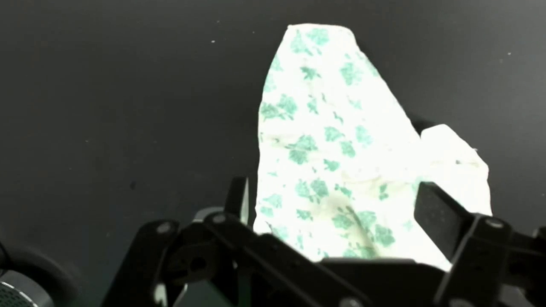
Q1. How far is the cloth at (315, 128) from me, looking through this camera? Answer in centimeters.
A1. 20.6 centimeters.

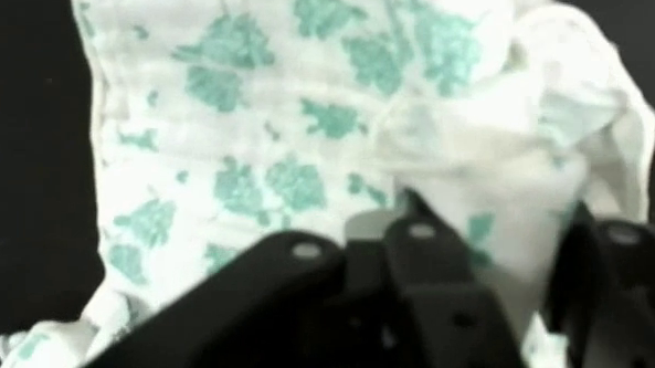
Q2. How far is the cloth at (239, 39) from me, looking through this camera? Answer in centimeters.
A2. 16.6 centimeters.

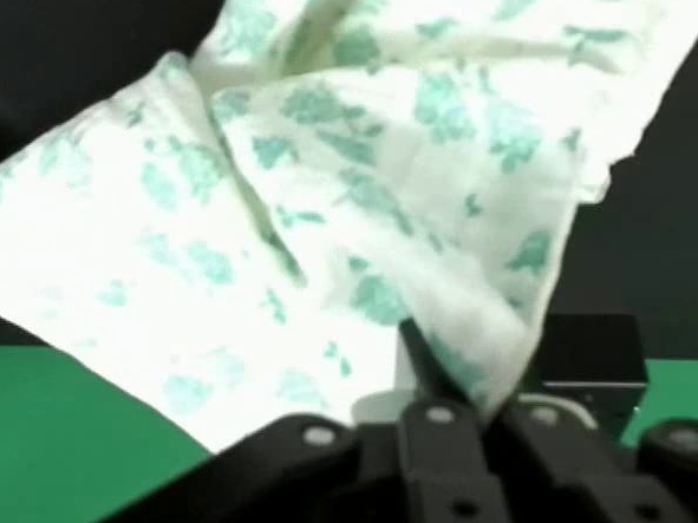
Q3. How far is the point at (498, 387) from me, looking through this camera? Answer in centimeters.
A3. 14.2 centimeters.

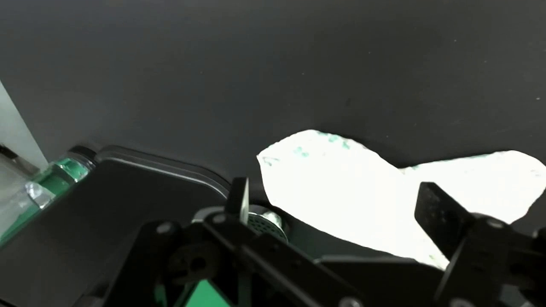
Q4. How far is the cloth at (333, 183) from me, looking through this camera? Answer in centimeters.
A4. 35.5 centimeters.

